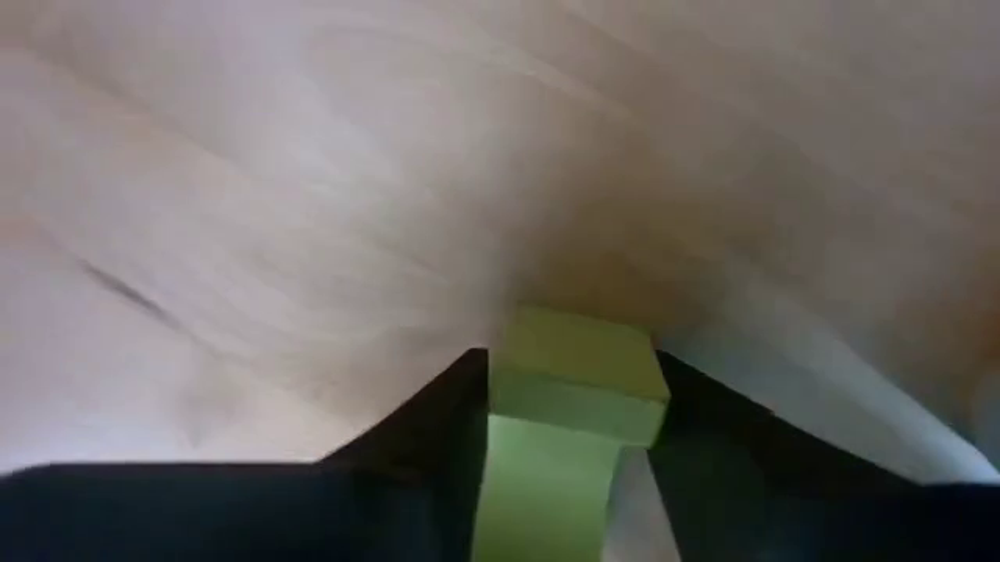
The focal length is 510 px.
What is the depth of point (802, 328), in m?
0.104
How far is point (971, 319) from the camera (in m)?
0.100
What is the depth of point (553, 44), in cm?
9.3
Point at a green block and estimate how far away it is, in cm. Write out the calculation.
Position in the image: (574, 367)
Edges: (491, 353), (667, 394)
Apparent span = √((667 − 491)² + (394 − 353)²) = 181 px
Physical span ≈ 3.2 cm
Distance from the camera = focal length × physical span / apparent span = 510 × 3.2 / 181 = 9.0 cm
